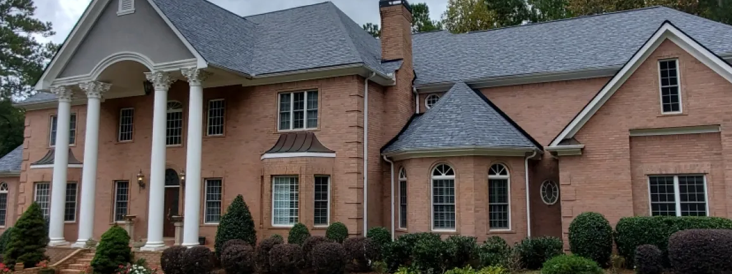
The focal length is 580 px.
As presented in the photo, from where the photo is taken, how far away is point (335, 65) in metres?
20.3

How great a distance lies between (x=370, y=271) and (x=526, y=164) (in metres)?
6.18

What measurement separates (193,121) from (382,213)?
7281 mm

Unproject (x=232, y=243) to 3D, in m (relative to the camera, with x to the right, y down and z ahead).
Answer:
(-4.05, 3.24, 17.96)

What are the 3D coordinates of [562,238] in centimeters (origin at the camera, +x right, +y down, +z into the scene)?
(633, 326, 1852)

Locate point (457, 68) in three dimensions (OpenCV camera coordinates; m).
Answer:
(3.74, -2.79, 23.49)

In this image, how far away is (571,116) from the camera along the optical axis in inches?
812

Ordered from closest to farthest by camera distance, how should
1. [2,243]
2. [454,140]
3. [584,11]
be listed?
[454,140]
[2,243]
[584,11]

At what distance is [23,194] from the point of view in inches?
1086

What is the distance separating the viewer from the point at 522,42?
23974mm

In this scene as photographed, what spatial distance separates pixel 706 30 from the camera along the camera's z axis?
20604 mm

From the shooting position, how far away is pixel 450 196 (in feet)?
62.1

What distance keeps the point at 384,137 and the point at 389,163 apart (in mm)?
1084

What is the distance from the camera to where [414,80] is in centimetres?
2357

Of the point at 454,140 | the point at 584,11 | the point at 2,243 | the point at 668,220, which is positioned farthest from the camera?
the point at 584,11

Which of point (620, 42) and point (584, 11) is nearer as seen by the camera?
point (620, 42)

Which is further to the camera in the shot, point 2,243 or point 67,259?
point 2,243

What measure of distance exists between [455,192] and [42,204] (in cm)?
1957

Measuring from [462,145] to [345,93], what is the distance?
15.3 feet

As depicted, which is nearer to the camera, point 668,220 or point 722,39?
point 668,220

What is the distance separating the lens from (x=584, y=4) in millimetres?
38499

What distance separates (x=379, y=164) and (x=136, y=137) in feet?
35.4

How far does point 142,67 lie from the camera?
2240cm
